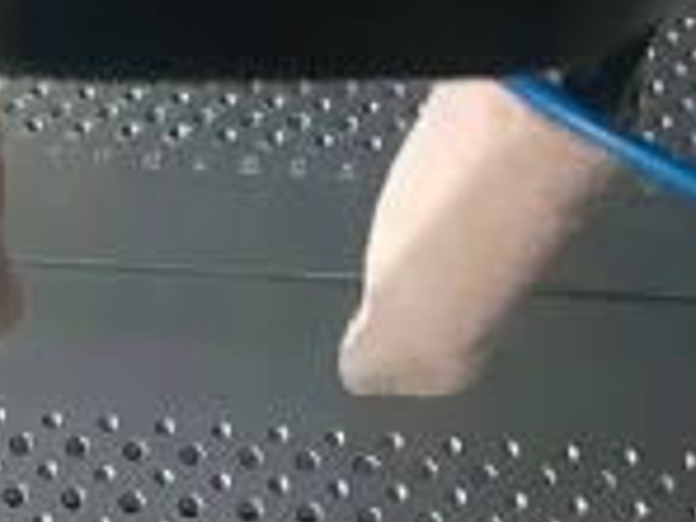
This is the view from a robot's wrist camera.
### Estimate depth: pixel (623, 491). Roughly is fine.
52cm

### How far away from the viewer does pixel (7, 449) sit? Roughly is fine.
49cm

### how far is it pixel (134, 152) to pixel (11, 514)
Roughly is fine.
17cm

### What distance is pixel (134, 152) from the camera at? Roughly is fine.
58cm

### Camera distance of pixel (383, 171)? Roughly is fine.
60cm

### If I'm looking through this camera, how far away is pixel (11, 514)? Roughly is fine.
48cm

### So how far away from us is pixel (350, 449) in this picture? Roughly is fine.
51cm

